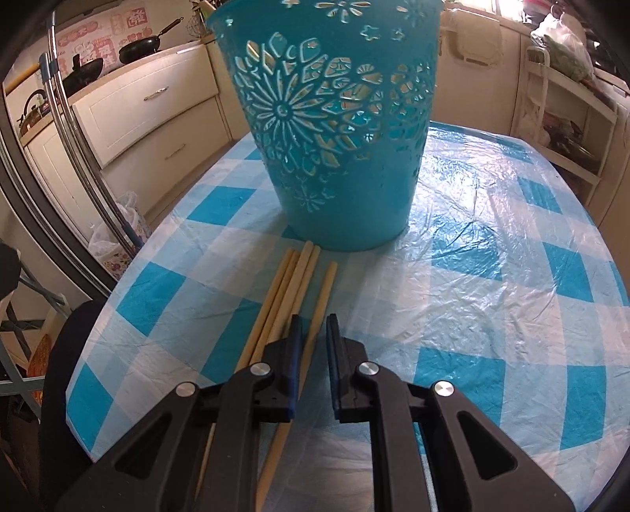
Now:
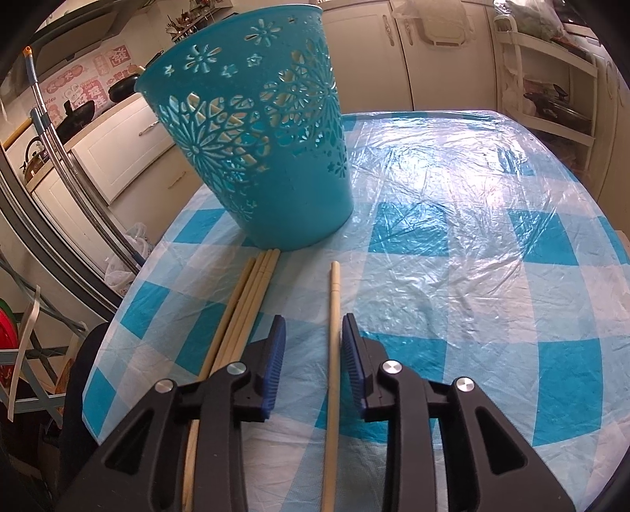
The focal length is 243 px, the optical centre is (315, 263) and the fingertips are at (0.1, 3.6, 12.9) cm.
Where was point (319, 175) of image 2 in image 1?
[405, 177]
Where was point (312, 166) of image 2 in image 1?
[404, 167]
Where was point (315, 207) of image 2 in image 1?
[390, 210]
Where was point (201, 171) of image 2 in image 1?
[269, 141]
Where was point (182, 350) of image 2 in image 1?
[211, 357]
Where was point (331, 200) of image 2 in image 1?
[401, 205]
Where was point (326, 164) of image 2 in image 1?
[413, 168]
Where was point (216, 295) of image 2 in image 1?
[254, 294]
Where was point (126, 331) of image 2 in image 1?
[125, 323]
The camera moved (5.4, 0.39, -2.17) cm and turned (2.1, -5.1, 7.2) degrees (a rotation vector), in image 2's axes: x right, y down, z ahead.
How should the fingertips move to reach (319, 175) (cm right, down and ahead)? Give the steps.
Same point in image 1: (405, 177)
Lens distortion: small
Without the rotation = (405, 177) rotated by (-2.1, 5.1, -7.2) degrees = (418, 172)
Parallax in x = 418 - 319 = 99 px
Pixels from centre = 418 - 315 = 103 px
Depth = (focal length * move right - pixels from centre * move ahead) / parallax = (243 * 5.4 - 103 * (-2.17)) / 99 = (1312.2 - (-223.51)) / 99 = 1535.71 / 99 = 15.5 cm
Right of the camera: about 0.3 cm
Down from the camera: about -5.9 cm
Offset = (right, down, depth) - fingertips = (0.3, -5.9, 15.5) - (0.1, 3.6, 12.9) = (0.2, -9.5, 2.6) cm
Between the fingers? no
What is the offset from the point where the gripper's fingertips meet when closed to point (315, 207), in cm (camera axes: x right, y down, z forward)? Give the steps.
Same point in image 1: (390, 210)
Lens distortion: small
Without the rotation = (390, 210) rotated by (-2.1, 5.1, -7.2) degrees = (407, 207)
Parallax in x = 407 - 315 = 92 px
Pixels from centre = 407 - 315 = 92 px
Depth = (focal length * move right - pixels from centre * move ahead) / parallax = (243 * 5.4 - 92 * (-2.17)) / 92 = (1312.2 - (-199.64)) / 92 = 1511.84 / 92 = 16.4 cm
Right of the camera: about 0.1 cm
Down from the camera: about -3.9 cm
Offset = (right, down, depth) - fingertips = (0.1, -3.9, 16.4) - (0.1, 3.6, 12.9) = (0.0, -7.5, 3.5) cm
Between the fingers? no
